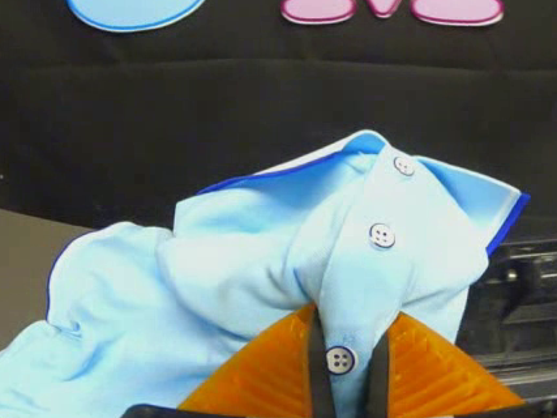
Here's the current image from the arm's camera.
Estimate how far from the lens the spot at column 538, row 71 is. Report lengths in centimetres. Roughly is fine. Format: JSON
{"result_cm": 61}
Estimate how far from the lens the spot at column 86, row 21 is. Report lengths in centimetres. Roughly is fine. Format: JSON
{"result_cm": 64}
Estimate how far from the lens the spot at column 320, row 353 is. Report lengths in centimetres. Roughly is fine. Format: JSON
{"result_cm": 11}
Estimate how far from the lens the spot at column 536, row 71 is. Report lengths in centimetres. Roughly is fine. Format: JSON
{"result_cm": 61}
